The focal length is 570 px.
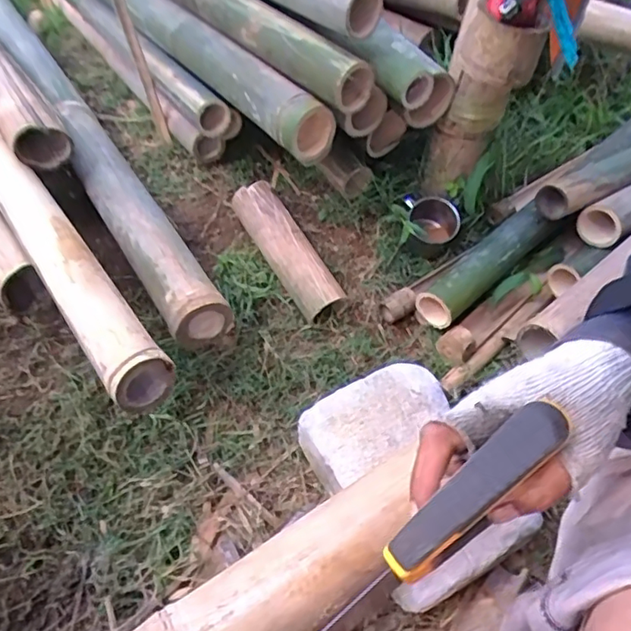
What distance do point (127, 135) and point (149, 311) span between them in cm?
43.0

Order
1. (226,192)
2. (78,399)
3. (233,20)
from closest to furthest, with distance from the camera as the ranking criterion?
1. (78,399)
2. (233,20)
3. (226,192)

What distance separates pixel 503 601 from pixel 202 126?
71.3 centimetres

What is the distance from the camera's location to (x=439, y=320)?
799mm

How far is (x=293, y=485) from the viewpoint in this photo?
2.345ft

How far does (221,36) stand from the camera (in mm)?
819

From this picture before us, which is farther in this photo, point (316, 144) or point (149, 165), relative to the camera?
point (149, 165)

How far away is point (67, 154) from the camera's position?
0.80 m

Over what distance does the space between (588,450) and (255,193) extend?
648mm

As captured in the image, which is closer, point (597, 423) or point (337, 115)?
point (597, 423)

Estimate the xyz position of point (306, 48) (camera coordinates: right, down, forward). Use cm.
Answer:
(-1.2, -34.0, 72.4)

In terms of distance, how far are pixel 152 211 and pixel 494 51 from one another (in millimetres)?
472

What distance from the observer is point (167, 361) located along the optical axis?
539 millimetres

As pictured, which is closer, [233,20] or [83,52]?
[233,20]

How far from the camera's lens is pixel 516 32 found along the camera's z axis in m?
0.62

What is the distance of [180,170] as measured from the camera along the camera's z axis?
0.96m

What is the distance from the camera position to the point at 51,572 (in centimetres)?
64.0

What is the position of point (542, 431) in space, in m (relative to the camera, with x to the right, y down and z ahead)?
(0.120, 0.061, 0.300)

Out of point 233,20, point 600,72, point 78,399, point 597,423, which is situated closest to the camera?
point 597,423

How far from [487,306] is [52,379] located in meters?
0.62

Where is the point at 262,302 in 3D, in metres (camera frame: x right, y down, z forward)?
(-0.076, -0.018, 0.819)

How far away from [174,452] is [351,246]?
16.36 inches

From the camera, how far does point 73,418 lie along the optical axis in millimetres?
706
